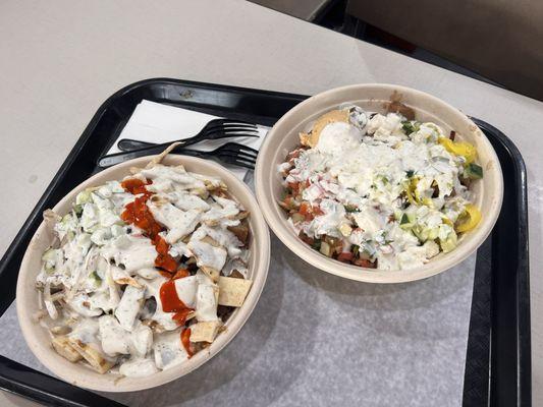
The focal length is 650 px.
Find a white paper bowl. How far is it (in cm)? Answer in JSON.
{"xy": [169, 374], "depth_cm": 47.8}
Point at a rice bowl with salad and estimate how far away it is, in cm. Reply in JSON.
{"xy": [379, 188], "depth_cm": 53.8}
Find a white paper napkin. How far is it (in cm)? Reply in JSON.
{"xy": [177, 128], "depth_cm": 65.9}
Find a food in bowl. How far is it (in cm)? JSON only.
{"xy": [144, 270], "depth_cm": 50.4}
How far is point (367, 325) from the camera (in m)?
0.545
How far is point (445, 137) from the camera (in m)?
0.582
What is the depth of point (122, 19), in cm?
83.9
